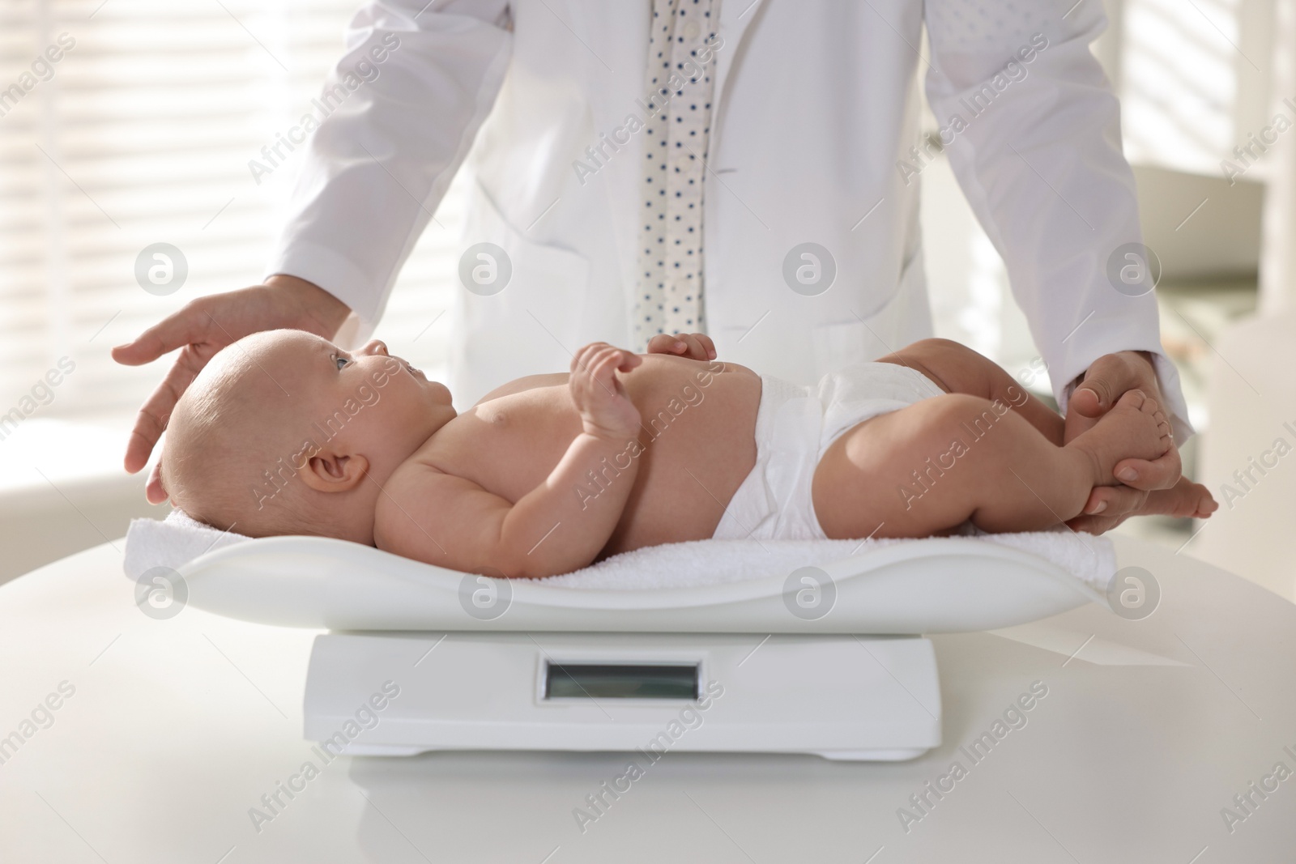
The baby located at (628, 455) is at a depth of 37.4 inches.
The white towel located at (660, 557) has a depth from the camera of 35.7 inches.
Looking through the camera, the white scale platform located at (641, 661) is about 34.1 inches away.
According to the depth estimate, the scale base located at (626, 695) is 34.1 inches from the camera.
